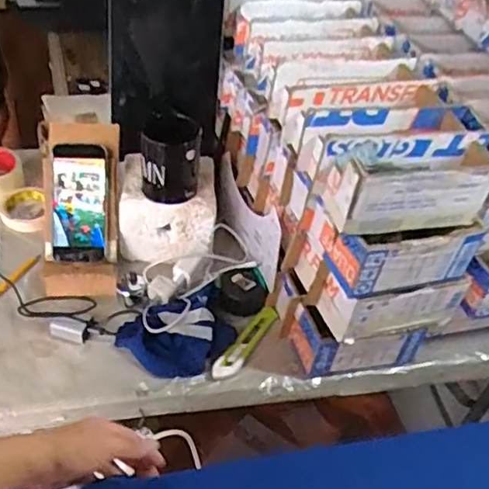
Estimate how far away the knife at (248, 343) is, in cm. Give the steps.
Edge pixels: (275, 309), (215, 380)
Actual span across the view ≈ 12.8 cm
Span in the image = √((275 − 215)² + (380 − 309)²) = 93 px
Focal length ≈ 610 px
Depth = focal length × actual span / span in the image = 610 × 12.8 / 93 = 84.0 cm
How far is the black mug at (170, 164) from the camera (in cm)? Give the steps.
Edge pixels: (172, 111), (167, 204)
Actual span across the view ≈ 13.0 cm
Span in the image = √((172 − 167)² + (204 − 111)²) = 93 px
Depth = focal length × actual span / span in the image = 610 × 13.0 / 93 = 85.3 cm
